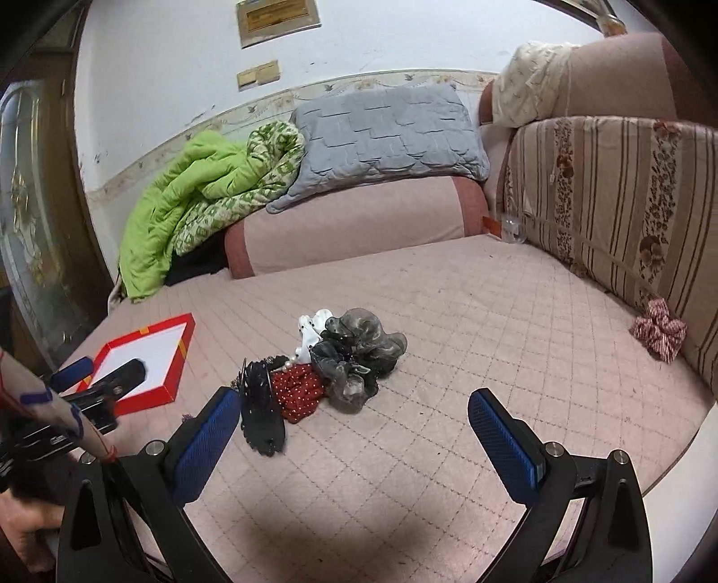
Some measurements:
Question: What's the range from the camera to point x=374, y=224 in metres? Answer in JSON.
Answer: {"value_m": 0.719}

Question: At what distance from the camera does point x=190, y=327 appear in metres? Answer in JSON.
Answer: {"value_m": 0.497}

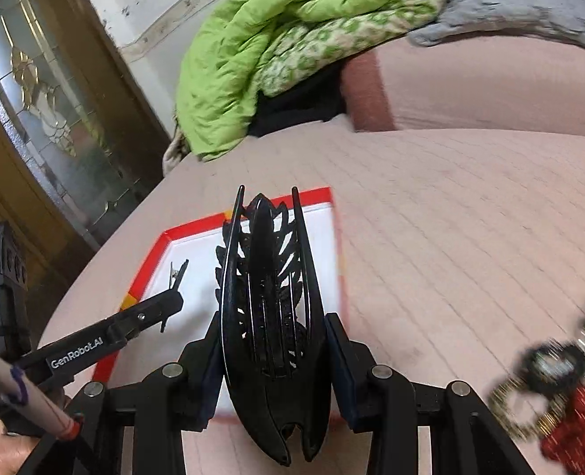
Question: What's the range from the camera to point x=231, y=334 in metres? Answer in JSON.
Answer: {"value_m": 0.093}

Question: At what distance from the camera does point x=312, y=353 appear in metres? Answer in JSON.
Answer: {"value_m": 0.096}

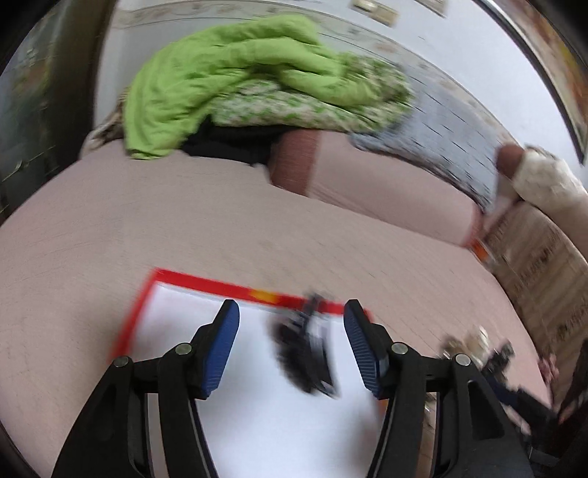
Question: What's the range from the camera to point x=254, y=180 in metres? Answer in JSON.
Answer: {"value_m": 0.525}

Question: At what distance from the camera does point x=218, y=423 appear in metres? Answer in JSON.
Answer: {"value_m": 0.135}

